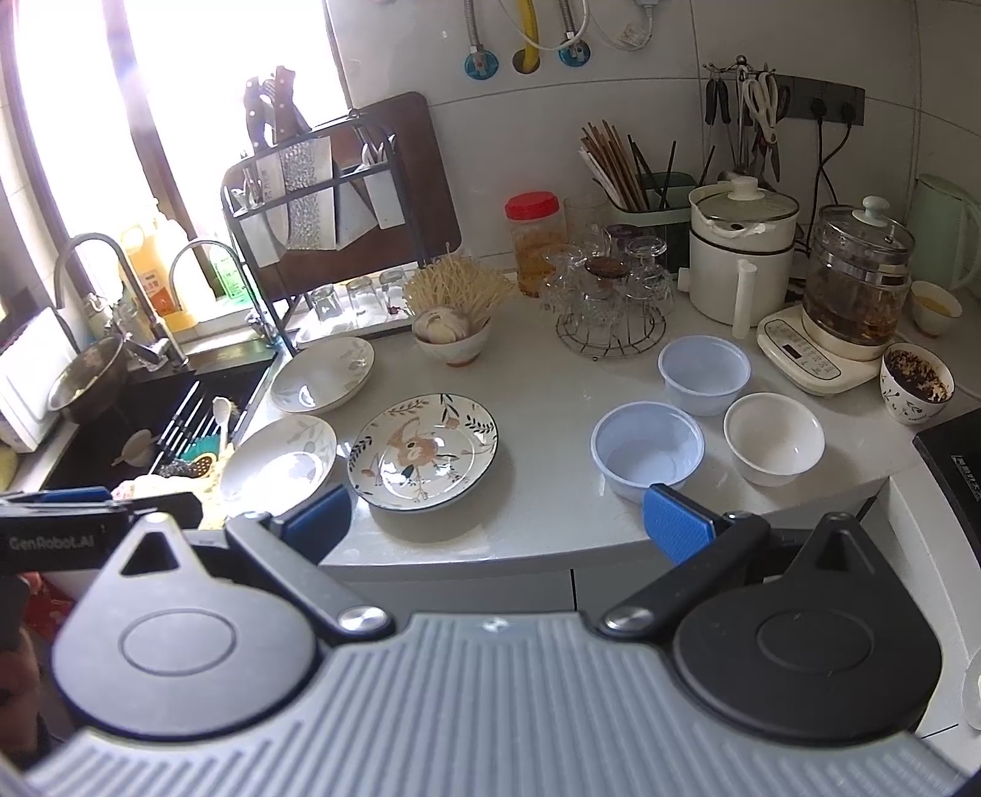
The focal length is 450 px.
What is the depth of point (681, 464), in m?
0.451
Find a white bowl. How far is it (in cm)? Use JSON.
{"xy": [774, 438], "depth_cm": 45.1}
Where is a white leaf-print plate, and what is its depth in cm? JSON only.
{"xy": [277, 469], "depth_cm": 55.9}
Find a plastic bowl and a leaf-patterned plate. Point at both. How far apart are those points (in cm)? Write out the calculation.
Plastic bowl: at (706, 372), depth: about 53.9 cm
Leaf-patterned plate: at (427, 449), depth: about 54.0 cm
Difference across the image: about 36.5 cm
Depth difference = 54.0 - 53.9 = 0.1 cm
Straight-line distance = sqrt(difference across the image^2 + depth difference^2) = sqrt(36.5^2 + 0.1^2) = 36.5 cm
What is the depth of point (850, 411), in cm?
45.4
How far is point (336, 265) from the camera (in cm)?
74.3
